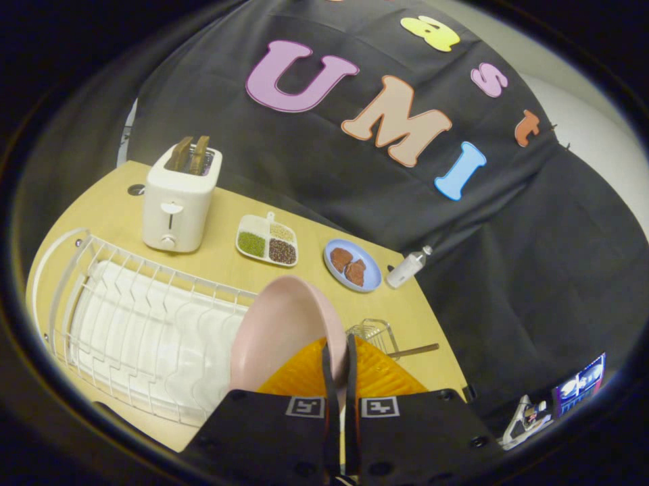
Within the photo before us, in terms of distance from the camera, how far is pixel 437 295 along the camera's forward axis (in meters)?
1.196

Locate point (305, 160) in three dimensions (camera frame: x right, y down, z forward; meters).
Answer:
(-0.079, -0.365, 0.798)

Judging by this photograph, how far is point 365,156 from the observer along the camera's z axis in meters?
0.816

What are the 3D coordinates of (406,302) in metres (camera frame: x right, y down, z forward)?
(0.285, 0.240, 0.712)

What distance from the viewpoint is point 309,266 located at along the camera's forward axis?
0.619m

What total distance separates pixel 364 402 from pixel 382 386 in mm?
18

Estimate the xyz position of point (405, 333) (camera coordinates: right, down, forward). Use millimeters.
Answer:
(239, 311, 577)

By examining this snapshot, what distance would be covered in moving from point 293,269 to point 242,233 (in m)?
0.177

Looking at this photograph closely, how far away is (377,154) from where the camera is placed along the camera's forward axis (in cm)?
81.2

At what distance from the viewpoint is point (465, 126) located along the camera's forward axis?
0.731 metres

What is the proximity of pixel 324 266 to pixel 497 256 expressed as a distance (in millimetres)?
1027

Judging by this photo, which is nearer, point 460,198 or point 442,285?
point 460,198

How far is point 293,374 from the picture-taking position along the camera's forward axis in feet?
0.295

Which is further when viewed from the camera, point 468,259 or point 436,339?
point 468,259

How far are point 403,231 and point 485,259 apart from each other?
0.549 metres

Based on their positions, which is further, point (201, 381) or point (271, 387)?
point (201, 381)

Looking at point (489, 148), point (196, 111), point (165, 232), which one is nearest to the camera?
point (165, 232)

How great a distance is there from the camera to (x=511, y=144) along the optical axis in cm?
78.1

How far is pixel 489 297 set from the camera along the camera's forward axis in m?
0.913

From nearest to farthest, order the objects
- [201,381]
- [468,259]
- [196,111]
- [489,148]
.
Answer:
[201,381] < [196,111] < [489,148] < [468,259]

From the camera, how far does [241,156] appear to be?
74.4 cm

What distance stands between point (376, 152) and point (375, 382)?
0.895m

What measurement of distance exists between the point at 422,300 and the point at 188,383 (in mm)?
811
